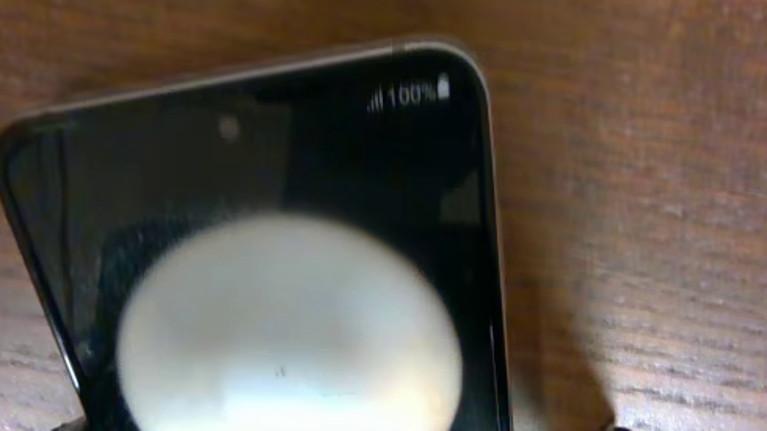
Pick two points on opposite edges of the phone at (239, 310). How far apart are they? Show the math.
Real size ≈ 6.9 cm
Endpoints: (50, 325), (502, 291)
Size in pixels = √((502 − 50)² + (325 − 291)²) = 453 px
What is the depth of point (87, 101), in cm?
6.9
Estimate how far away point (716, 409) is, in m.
0.093
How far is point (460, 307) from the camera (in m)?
0.076
